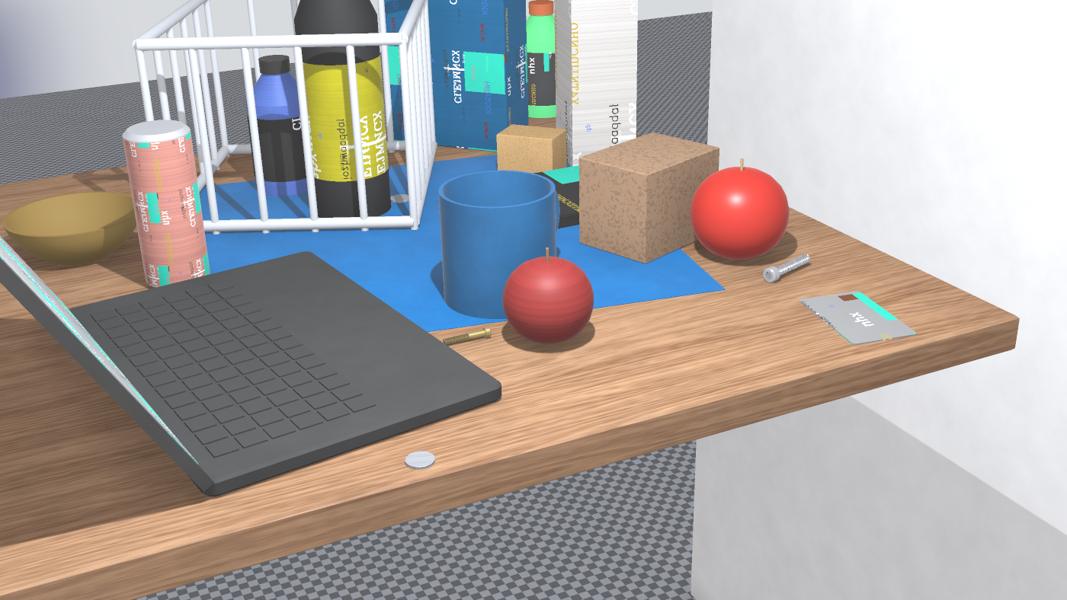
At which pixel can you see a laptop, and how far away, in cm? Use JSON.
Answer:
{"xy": [258, 365], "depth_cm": 86.3}

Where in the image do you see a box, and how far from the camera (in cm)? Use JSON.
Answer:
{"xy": [642, 195], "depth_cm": 103.0}

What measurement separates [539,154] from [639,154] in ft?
0.69

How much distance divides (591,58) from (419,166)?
222 millimetres

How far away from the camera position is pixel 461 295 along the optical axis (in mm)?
960

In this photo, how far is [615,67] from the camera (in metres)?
1.26

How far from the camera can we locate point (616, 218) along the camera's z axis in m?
1.06

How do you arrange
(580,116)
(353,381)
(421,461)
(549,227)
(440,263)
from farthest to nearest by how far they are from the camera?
1. (580,116)
2. (440,263)
3. (549,227)
4. (353,381)
5. (421,461)

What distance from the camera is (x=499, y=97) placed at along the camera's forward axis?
4.375ft

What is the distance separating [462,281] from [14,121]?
171.80 inches

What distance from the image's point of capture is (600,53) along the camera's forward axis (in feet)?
4.12

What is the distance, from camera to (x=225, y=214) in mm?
1193

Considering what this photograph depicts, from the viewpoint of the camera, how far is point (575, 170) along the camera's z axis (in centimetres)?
125.5

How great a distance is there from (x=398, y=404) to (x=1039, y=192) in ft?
2.34

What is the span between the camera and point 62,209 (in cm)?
113.5

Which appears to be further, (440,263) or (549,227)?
(440,263)

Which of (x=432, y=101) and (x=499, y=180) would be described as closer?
(x=499, y=180)

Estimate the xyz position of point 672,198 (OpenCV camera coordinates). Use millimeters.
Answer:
(120, -88, 1056)

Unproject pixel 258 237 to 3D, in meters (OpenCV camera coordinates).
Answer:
(-0.254, -0.058, 1.134)
